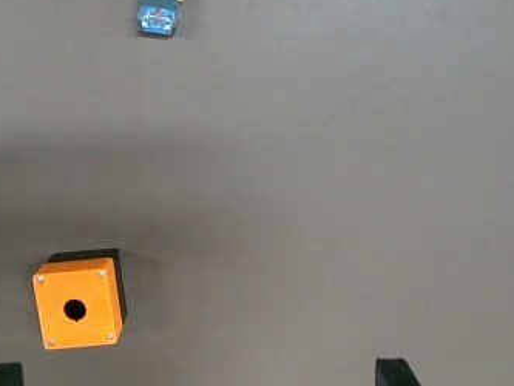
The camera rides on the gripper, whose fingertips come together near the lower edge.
Operator: left or right of the gripper, the orange box at x=79, y=297?
Robot: Left
Operator: Tell me whether the jaws would still fall short of the orange box at x=79, y=297 once pushed 200 millimeters along their axis. True or false?
Robot: True
